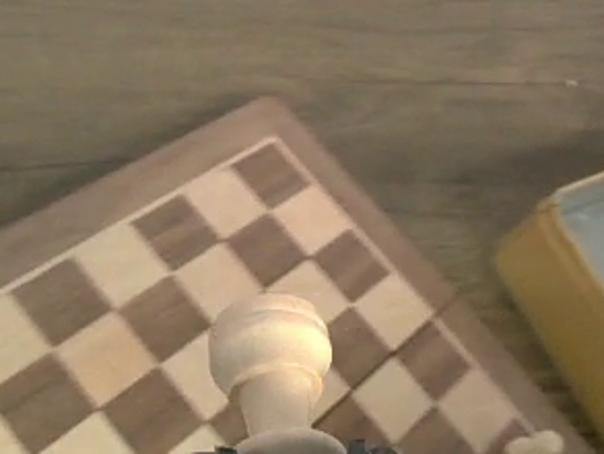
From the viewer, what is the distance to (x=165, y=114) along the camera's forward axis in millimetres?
427

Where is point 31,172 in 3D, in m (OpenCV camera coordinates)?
(-0.128, -0.026, 0.380)

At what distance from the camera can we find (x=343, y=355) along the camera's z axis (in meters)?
0.36

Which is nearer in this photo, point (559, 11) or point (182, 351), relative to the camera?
point (182, 351)

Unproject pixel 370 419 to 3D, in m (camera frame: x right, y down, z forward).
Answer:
(0.029, 0.083, 0.352)

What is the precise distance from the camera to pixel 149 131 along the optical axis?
41.8 cm

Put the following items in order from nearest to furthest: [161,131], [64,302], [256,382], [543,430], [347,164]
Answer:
[256,382]
[64,302]
[543,430]
[161,131]
[347,164]

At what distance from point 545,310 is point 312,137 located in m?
0.15

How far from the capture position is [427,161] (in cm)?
48.1

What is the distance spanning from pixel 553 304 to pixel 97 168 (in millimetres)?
245

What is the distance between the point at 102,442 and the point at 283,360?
0.725 feet

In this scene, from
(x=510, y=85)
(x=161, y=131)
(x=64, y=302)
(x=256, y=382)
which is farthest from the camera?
(x=510, y=85)

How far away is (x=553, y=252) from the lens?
16.46 inches

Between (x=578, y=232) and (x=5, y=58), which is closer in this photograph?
(x=5, y=58)

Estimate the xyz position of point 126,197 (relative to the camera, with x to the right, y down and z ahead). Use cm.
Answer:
(-7.9, -1.4, 36.5)

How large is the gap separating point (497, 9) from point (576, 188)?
0.20 metres

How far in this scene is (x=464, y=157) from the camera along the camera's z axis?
495 millimetres

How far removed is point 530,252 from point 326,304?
0.13 m

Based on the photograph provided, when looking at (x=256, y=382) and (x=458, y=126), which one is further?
(x=458, y=126)

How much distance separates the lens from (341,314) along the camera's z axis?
0.37 metres

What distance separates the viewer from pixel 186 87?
1.448 feet

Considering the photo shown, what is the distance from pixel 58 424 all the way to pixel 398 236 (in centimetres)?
19.0

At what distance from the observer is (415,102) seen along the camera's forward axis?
0.50 meters
